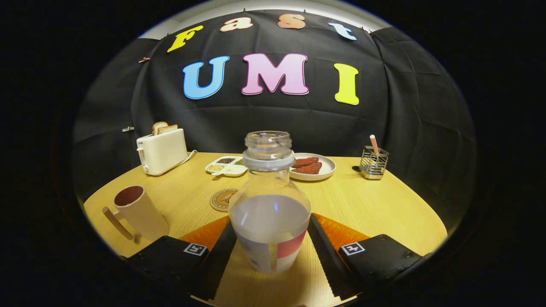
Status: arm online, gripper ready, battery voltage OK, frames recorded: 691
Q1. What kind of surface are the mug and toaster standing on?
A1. They are on a light wood-coloured table.

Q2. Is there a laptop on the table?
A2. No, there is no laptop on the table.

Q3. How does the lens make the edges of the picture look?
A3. Curved and dark, like a fisheye view.

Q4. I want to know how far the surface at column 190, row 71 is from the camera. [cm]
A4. 55.9

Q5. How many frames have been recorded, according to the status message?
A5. The status message says 691 frames have been recorded.

